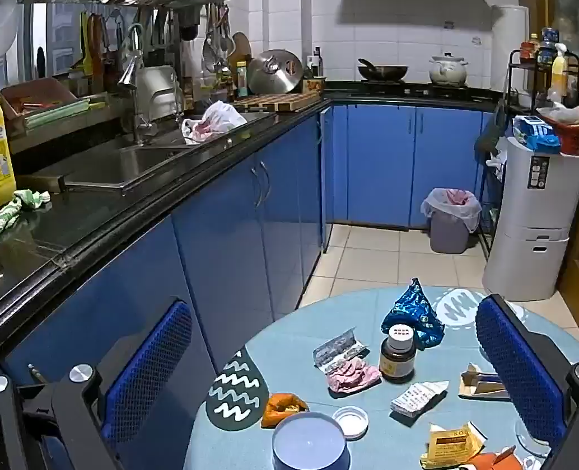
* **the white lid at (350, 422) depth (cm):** 35
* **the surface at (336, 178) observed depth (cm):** 197
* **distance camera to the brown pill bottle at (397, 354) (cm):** 38
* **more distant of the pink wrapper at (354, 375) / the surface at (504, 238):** surface at (504, 238)
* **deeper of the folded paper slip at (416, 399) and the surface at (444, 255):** surface at (444, 255)
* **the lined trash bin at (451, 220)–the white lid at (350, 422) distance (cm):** 151
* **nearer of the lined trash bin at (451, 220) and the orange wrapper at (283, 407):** orange wrapper
